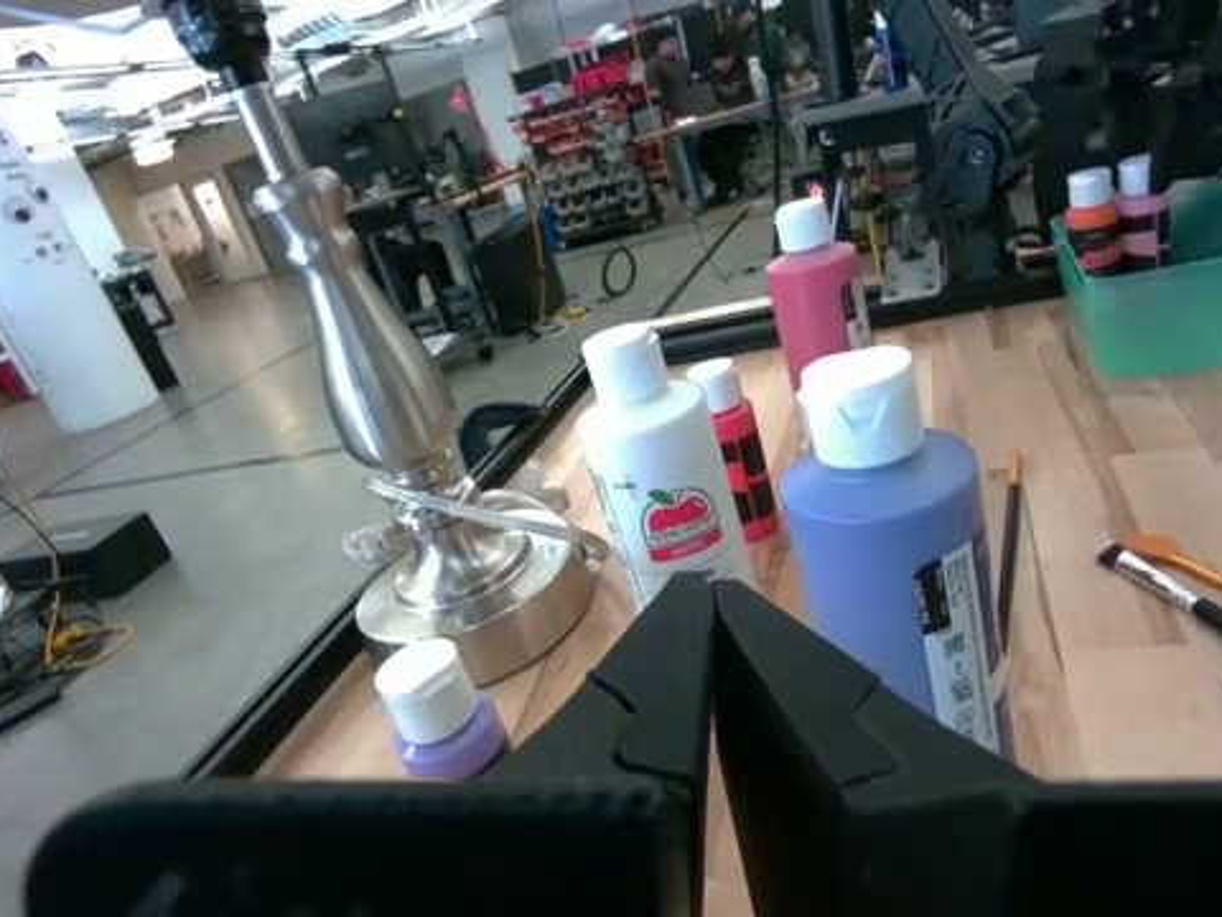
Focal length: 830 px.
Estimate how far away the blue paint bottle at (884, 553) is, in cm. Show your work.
Physical size ≈ 4.7 cm
Opposite edges: (798, 562), (983, 544)
Apparent size = √((983 - 798)² + (562 - 544)²) = 186 px
Depth = focal length × physical size / apparent size = 830 × 4.7 / 186 = 21.0 cm
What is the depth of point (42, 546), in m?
2.713
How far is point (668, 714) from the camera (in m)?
0.069
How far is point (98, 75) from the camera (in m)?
4.128
